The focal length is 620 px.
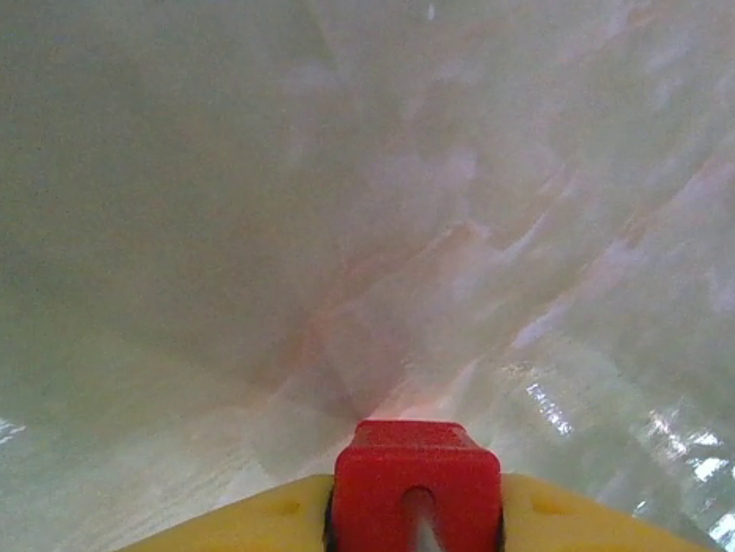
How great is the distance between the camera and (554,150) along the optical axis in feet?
0.37

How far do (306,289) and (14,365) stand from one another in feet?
0.13

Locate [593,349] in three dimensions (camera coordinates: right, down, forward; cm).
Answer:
(5.6, 1.8, 14.8)

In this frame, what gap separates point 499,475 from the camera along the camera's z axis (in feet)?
0.25

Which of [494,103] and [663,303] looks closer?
[494,103]

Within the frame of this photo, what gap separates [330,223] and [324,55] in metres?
0.03

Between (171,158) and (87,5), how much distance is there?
19 millimetres

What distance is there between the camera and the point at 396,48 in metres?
0.09

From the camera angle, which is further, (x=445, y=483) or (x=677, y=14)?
(x=677, y=14)

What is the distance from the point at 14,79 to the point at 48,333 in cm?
3.2

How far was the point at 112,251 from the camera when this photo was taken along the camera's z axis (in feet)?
0.27

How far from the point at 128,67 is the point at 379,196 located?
4.0 cm

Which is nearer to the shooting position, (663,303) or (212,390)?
(212,390)

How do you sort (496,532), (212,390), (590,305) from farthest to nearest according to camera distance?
(590,305) > (212,390) > (496,532)

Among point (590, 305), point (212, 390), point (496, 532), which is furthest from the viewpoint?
point (590, 305)

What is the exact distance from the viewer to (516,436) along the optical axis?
0.15 m

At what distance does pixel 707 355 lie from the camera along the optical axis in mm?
182

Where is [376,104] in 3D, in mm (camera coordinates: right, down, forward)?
(1, -25, 91)

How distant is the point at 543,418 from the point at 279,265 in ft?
0.29

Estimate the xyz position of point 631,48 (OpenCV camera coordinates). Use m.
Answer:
(0.048, -0.042, 0.110)

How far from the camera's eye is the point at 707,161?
0.449 ft

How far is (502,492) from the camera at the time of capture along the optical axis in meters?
0.08

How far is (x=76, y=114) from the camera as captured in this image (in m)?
0.07
